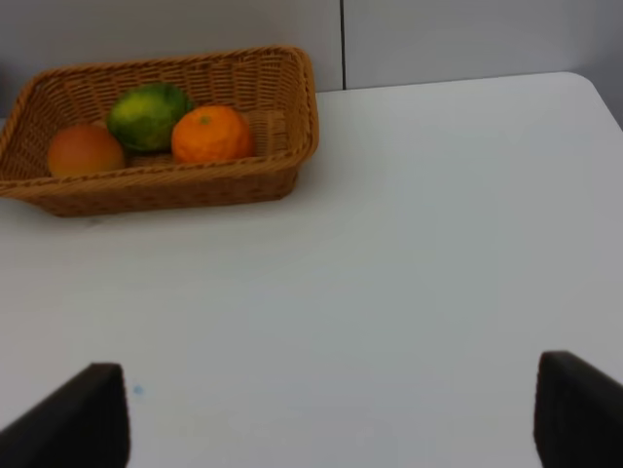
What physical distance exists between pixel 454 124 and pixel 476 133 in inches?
1.02

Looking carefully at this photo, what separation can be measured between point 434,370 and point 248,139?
268mm

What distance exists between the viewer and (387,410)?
40.3cm

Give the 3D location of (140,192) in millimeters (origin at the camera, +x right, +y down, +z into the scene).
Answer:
(-151, -40, 522)

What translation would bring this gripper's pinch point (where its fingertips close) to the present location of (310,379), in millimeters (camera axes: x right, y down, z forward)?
(-5, 71, 304)

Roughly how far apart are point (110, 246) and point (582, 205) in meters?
0.420

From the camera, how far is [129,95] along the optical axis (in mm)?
569

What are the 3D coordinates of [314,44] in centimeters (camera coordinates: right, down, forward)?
(0.5, -20.2, 61.4)

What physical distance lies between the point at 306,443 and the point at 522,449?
139 millimetres

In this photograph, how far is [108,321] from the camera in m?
0.476

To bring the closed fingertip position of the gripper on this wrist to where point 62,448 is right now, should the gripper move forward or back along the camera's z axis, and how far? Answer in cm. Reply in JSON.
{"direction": "back", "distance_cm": 2.1}

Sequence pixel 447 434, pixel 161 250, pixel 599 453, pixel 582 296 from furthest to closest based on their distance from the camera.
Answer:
1. pixel 161 250
2. pixel 582 296
3. pixel 447 434
4. pixel 599 453

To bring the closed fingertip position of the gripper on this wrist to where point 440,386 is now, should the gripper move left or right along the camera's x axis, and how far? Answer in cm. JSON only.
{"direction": "right", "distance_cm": 8.6}

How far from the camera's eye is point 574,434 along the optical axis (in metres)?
0.110

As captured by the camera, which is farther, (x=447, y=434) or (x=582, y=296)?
(x=582, y=296)

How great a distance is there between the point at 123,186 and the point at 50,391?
0.412 meters

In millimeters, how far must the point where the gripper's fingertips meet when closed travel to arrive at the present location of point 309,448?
291

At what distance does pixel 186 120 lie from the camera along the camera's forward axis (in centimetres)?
54.2

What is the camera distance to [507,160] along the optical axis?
0.563 metres

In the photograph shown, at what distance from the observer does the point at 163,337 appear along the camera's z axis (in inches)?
18.13

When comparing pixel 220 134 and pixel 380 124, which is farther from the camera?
pixel 380 124

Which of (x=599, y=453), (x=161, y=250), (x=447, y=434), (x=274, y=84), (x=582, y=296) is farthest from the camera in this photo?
(x=274, y=84)

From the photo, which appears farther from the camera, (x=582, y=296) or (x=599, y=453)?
(x=582, y=296)

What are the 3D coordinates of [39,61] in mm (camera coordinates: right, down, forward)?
(-285, -185, 624)

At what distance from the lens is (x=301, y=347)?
443 mm

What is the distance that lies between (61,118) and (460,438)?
19.52 inches

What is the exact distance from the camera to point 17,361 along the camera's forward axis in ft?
1.504
